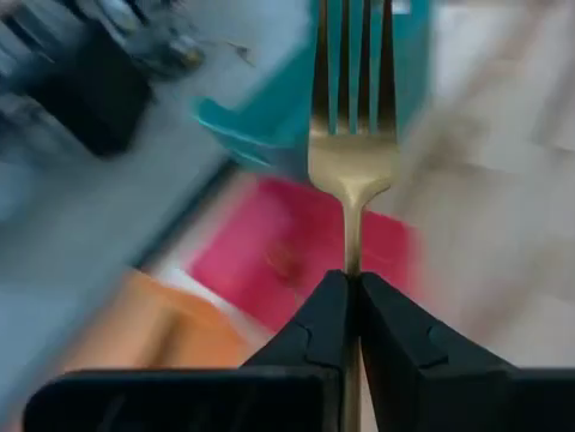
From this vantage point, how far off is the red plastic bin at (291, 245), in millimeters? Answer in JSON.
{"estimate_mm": 413}
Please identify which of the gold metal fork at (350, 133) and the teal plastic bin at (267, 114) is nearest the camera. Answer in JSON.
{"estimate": "gold metal fork"}
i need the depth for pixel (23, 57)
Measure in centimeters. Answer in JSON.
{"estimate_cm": 240.8}
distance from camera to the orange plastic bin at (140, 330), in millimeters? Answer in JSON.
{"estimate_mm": 394}
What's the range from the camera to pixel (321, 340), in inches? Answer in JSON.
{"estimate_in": 2.6}
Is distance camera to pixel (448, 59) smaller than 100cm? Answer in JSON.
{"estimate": true}
